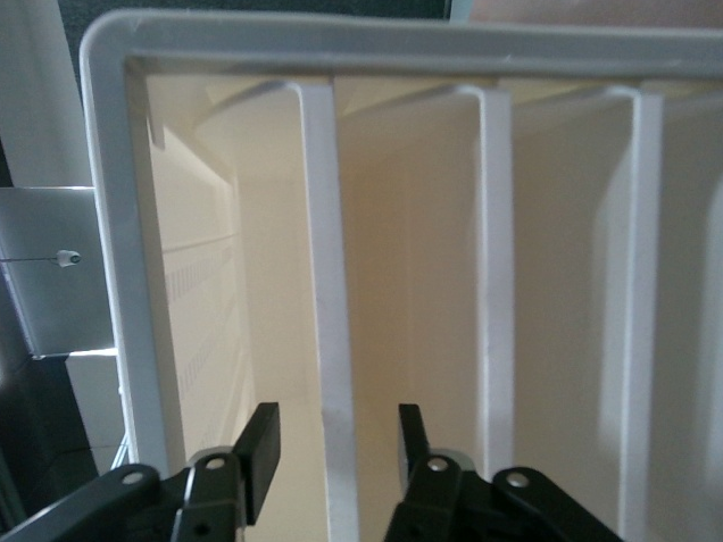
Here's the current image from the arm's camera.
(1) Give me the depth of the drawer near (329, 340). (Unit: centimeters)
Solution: 15.7 cm from the camera.
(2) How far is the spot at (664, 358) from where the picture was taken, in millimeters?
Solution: Estimated at 225 mm.
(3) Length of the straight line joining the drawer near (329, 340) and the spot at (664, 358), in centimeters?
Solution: Around 18.3 cm.
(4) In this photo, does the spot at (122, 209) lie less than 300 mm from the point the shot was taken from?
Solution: yes
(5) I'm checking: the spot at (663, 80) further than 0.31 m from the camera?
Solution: no
